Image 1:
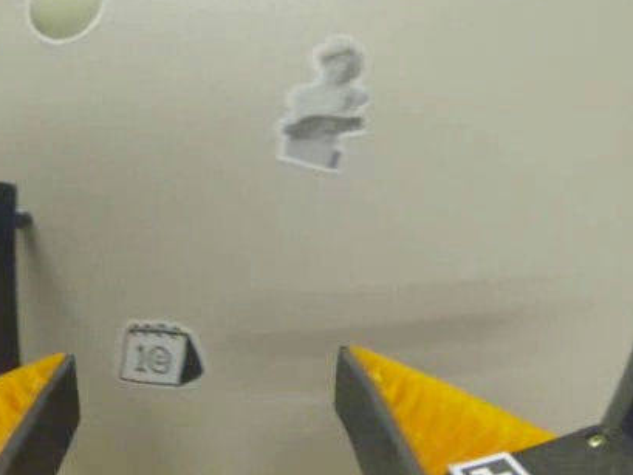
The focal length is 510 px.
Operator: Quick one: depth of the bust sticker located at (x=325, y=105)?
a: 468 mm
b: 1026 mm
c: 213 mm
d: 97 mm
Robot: c
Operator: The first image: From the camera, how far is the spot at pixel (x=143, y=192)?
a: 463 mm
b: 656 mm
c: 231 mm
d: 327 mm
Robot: c
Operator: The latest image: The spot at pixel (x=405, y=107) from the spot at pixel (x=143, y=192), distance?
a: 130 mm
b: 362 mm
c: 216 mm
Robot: a
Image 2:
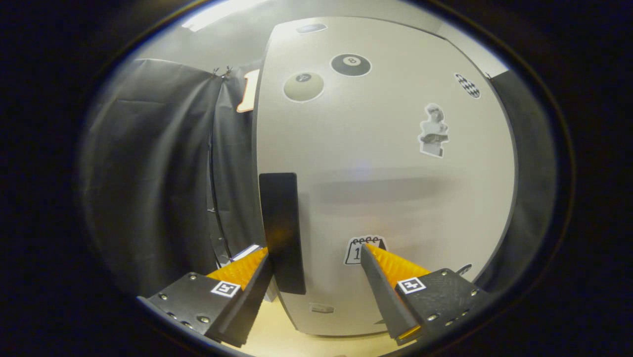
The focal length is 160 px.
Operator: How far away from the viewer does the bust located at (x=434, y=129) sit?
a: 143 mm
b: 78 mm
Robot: a
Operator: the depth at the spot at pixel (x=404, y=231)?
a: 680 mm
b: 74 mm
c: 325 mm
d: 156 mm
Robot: d
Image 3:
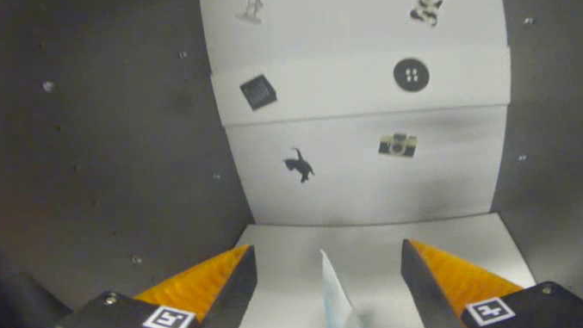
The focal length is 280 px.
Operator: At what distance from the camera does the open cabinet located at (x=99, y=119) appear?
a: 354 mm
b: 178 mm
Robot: b
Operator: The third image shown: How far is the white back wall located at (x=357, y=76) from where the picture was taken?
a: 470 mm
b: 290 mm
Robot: b
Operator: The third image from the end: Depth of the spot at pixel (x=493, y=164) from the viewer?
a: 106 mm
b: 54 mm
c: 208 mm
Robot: c
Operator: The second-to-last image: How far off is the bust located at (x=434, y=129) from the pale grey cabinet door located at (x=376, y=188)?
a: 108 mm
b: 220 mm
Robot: a
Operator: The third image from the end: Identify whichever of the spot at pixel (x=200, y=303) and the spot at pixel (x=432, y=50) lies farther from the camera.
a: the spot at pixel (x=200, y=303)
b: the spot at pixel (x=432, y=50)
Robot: a
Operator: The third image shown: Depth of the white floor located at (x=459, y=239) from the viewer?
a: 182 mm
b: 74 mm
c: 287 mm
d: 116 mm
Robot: c
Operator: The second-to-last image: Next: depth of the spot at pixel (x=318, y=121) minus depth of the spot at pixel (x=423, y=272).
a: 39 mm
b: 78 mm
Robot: b
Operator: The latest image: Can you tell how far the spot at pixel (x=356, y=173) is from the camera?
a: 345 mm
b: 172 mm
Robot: a
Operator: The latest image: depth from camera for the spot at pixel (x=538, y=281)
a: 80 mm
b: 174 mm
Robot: b
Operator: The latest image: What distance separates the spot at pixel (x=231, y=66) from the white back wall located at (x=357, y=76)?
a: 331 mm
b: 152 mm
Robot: b
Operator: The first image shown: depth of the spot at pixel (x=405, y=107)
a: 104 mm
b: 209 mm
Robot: b
